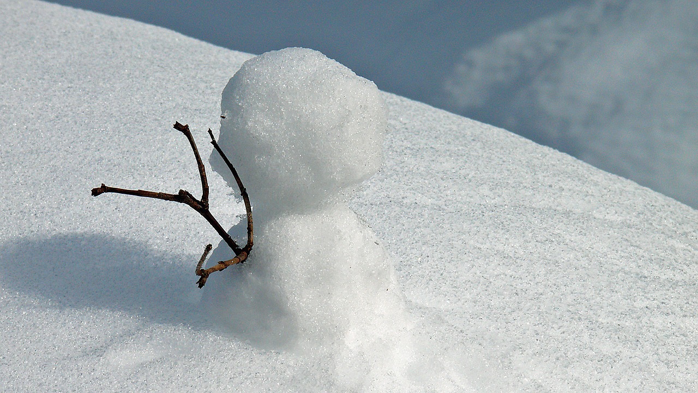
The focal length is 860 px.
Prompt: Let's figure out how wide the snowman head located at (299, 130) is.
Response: Roughly 91 mm.

